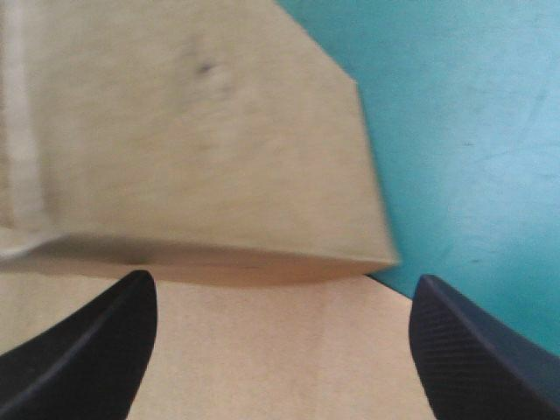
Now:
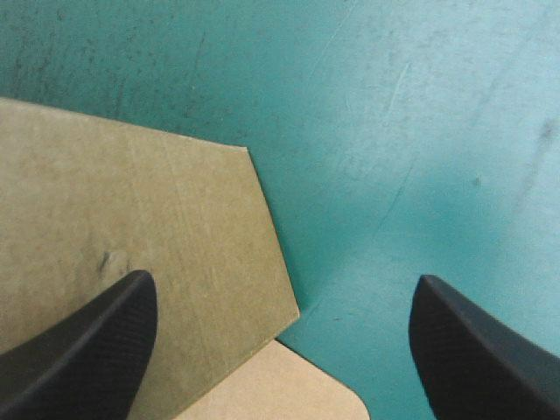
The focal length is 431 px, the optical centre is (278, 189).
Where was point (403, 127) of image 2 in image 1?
[533, 27]
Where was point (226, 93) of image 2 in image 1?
[325, 32]
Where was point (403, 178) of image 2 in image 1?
[538, 83]
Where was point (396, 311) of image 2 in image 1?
[542, 242]
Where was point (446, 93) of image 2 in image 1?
out of view
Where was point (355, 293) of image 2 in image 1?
[485, 226]
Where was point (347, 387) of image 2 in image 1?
hidden
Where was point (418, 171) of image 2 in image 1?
[556, 72]
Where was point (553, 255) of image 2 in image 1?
out of view
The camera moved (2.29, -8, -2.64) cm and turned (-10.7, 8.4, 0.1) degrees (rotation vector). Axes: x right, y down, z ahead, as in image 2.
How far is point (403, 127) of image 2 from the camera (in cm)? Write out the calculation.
Same point in image 1: (533, 27)
Lens distortion: small
With the camera's turn undone = (533, 27) rotated by (10.7, -8.4, -0.1) degrees = (472, -57)
Disparity in y = -57 - 127 = -184 px
Pixels from centre = -57 - 189 = -246 px
Depth = (focal length * move down - pixels from centre * move ahead) / disparity = (431 * (-8) - (-246) * (-2.64)) / (-184) = (-3448 - 649.44) / (-184) = -4097.44 / (-184) = 22.3 cm
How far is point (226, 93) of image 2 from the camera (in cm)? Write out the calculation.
Same point in image 1: (325, 32)
Lens distortion: small
With the camera's turn undone = (325, 32) rotated by (10.7, -8.4, -0.1) degrees = (262, -66)
Disparity in y = -66 - 93 = -159 px
Pixels from centre = -66 - 189 = -255 px
Depth = (focal length * move down - pixels from centre * move ahead) / disparity = (431 * (-8) - (-255) * (-2.64)) / (-159) = (-3448 - 673.2) / (-159) = -4121.2 / (-159) = 25.9 cm
